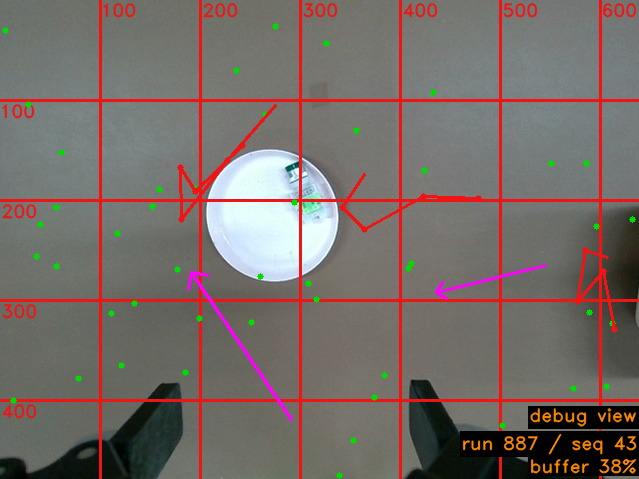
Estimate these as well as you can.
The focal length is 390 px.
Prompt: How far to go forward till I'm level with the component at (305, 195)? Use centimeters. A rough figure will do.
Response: Approximately 37cm.

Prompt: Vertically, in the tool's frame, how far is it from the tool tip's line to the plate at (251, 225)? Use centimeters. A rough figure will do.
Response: 5cm up.

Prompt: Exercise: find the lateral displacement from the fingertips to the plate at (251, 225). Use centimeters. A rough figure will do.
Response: 9cm left.

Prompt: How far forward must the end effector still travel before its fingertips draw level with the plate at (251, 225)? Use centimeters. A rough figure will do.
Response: Approximately 40cm.

